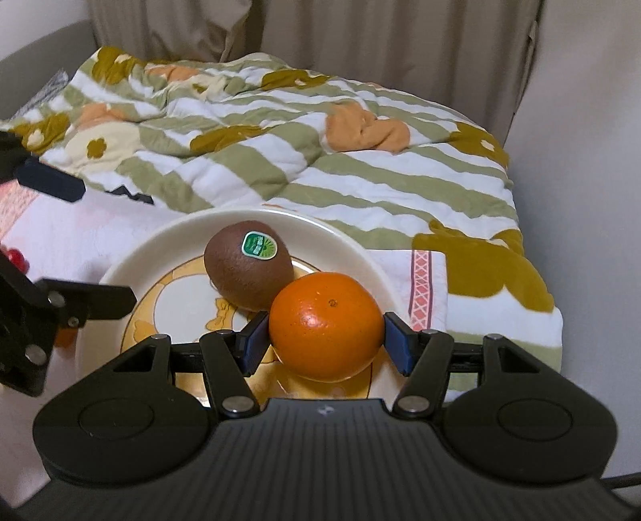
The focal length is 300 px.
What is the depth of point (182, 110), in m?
0.722
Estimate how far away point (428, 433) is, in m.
0.047
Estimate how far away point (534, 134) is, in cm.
74.0
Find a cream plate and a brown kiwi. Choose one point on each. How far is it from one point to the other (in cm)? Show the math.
Cream plate: pixel (160, 249), depth ≈ 18.9 cm
Brown kiwi: pixel (248, 269), depth ≈ 16.7 cm
Gap in the image plane ≈ 7.3 cm
Depth gap = 18.9 - 16.7 = 2.2 cm
Total distance = √(gap in the image plane² + depth gap²) = √(7.3² + 2.2²) = 7.6 cm
